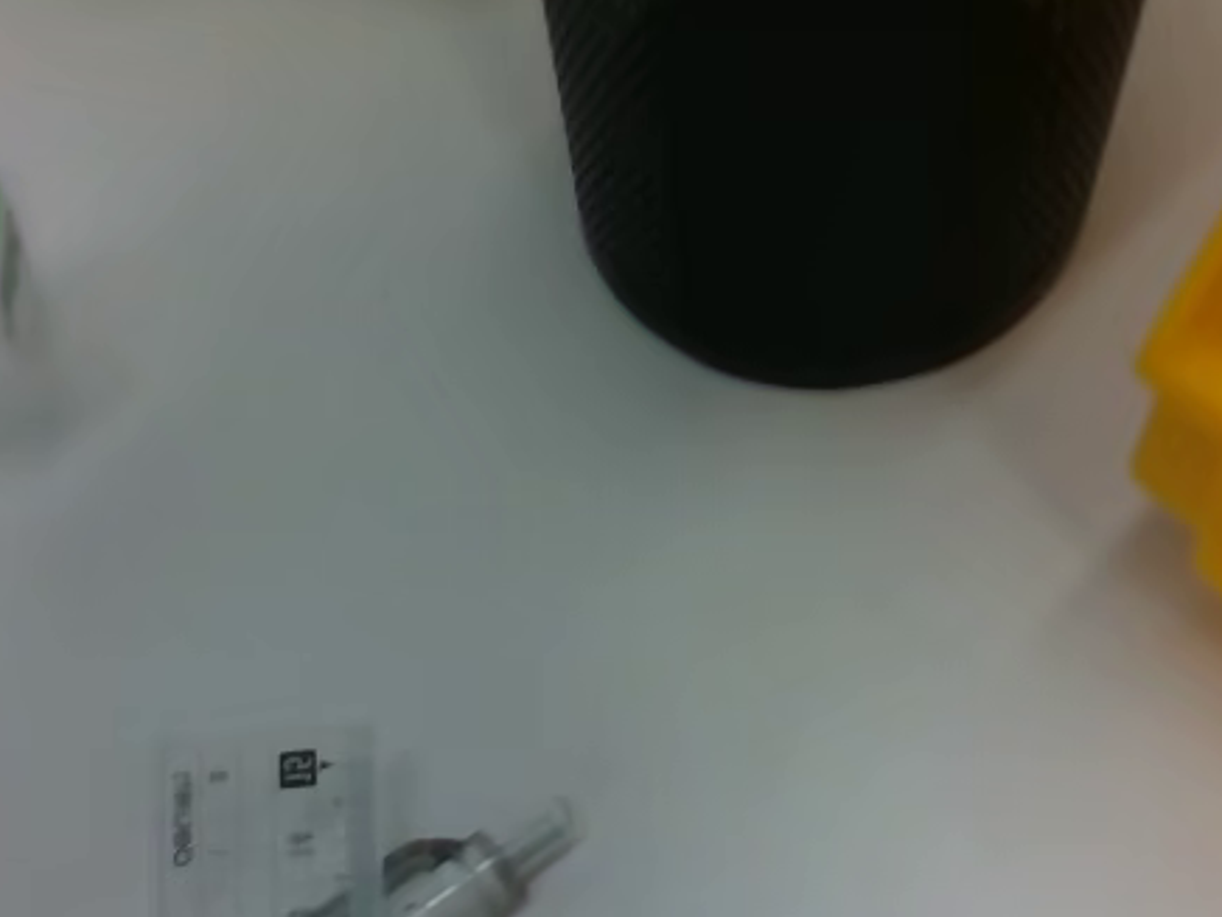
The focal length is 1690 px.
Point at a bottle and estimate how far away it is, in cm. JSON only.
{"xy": [839, 138], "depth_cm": 19.8}
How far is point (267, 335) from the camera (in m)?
0.27
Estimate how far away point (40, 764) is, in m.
0.24
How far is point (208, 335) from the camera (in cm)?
26.9
